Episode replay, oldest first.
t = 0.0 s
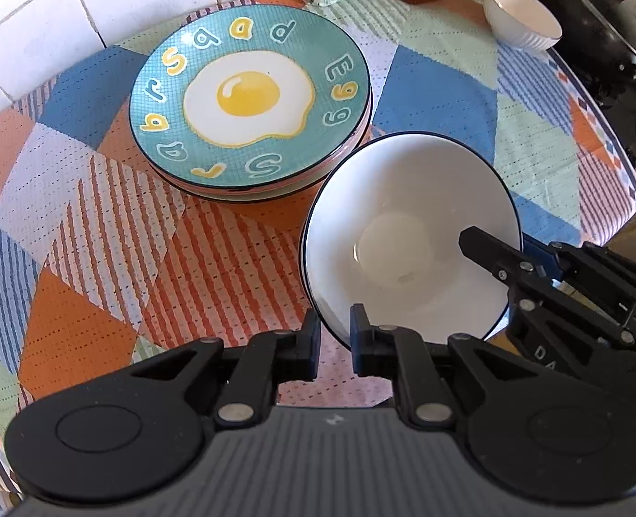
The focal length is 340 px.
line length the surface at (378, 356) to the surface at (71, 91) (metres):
0.405
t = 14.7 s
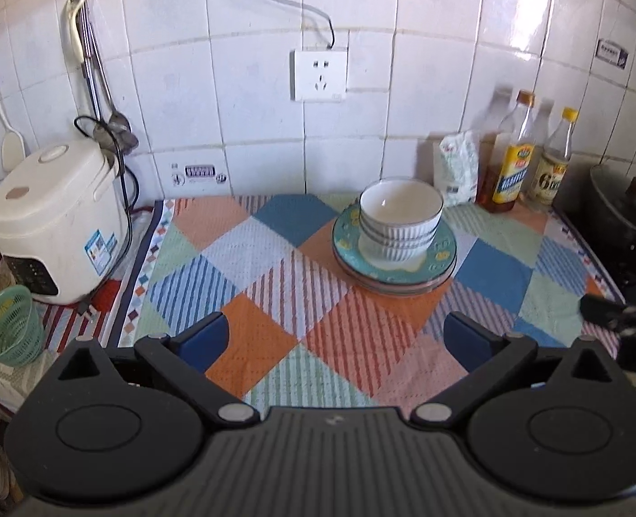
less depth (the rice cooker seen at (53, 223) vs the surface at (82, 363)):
surface at (82, 363)
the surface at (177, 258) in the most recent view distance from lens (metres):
0.554
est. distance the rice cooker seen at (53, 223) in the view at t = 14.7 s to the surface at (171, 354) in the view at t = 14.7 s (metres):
0.448
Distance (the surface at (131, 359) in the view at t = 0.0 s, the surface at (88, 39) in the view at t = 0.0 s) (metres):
0.351
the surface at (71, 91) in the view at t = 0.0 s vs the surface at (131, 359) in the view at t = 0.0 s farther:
surface at (71, 91) in the view at t = 0.0 s
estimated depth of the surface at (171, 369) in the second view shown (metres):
0.078
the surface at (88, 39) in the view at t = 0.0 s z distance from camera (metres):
0.259
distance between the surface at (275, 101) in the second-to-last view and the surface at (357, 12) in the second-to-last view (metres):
0.185
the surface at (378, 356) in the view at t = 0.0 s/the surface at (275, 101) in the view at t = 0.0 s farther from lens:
surface at (275, 101) in the view at t = 0.0 s
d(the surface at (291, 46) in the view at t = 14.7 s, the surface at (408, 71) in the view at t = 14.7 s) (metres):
0.202
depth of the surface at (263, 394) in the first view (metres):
0.068
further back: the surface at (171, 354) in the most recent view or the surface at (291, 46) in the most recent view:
surface at (291, 46) in the most recent view
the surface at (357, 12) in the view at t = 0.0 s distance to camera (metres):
0.316
